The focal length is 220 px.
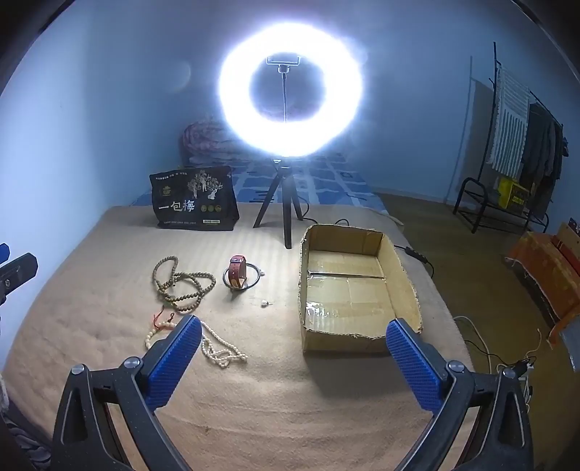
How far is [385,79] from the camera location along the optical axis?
1.208 metres

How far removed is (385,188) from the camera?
5.794 ft

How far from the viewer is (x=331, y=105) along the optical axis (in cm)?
35.3

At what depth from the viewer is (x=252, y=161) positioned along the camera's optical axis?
1.143m

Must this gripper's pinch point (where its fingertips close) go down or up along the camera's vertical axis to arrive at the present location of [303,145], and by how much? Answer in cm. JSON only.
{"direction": "up", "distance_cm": 25.3}

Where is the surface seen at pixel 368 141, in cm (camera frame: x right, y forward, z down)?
(60.9, 154.2, -87.2)

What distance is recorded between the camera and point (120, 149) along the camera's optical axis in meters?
0.599

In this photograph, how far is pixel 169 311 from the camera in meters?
0.330

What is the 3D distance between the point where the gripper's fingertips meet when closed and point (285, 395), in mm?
182

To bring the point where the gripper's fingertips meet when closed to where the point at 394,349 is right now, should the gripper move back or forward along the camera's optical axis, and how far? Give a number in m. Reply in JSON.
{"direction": "back", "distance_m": 0.036}

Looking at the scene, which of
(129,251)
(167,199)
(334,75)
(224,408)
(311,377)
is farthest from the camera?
(167,199)

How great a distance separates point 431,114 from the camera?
1314 mm

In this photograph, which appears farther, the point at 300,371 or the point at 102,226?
the point at 102,226

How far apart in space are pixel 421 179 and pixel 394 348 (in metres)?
2.056

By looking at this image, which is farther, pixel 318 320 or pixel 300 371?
pixel 318 320

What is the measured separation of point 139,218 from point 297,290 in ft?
1.824

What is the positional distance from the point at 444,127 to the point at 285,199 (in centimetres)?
185.5

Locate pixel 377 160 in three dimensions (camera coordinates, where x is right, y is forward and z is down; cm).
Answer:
(70.5, 162.9, -74.8)

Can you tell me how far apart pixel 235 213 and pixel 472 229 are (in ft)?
5.762

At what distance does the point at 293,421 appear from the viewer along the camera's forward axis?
209 millimetres

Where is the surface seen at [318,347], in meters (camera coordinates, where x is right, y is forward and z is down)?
(0.034, 0.271, 0.125)

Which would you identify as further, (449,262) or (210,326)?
(449,262)

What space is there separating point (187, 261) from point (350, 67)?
0.513 m

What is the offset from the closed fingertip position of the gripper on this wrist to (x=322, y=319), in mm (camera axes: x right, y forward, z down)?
(47, 206, 69)

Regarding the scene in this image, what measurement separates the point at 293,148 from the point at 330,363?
399 mm

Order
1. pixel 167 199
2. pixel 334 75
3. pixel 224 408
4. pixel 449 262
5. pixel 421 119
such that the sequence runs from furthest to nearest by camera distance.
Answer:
pixel 421 119 > pixel 449 262 > pixel 167 199 > pixel 334 75 > pixel 224 408

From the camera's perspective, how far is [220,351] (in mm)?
281
